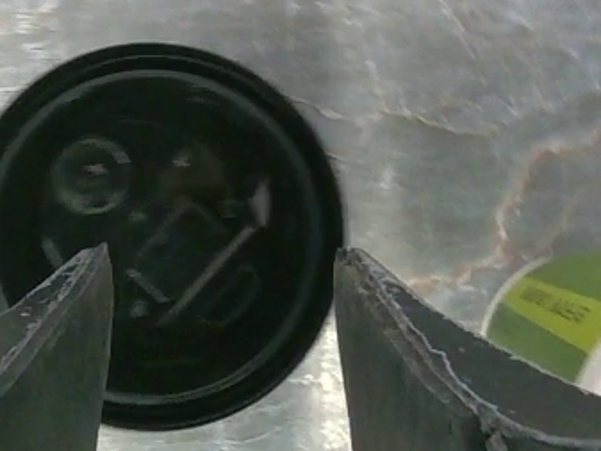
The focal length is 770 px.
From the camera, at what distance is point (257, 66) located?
248mm

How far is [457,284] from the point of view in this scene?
10.14 inches

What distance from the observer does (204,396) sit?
17.4 centimetres

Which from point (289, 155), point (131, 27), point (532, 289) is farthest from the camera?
point (131, 27)

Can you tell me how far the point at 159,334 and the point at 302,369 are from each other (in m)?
0.09

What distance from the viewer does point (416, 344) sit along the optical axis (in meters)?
0.10

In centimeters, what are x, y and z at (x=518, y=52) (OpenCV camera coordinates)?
(7.0, -5.6, 25.3)

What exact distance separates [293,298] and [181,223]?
0.03 meters

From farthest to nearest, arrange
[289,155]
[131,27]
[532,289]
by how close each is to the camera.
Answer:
[131,27], [532,289], [289,155]

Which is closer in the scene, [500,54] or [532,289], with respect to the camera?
[532,289]

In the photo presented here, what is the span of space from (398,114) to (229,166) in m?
0.10

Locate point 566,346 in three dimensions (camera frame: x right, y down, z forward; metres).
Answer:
(0.057, 0.026, 0.175)

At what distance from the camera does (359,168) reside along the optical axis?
252mm

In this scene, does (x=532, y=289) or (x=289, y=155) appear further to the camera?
(x=532, y=289)

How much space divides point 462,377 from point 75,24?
0.650ft

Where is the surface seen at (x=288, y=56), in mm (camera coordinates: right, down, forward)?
(-4, -55, 248)

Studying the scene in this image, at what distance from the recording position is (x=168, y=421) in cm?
17.7

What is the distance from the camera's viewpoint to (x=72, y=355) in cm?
10.8

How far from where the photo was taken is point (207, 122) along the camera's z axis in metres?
0.16

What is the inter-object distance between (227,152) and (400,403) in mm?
82

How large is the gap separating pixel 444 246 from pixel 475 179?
0.95 inches

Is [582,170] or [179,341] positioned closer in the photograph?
[179,341]

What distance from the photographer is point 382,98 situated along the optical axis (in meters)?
0.25
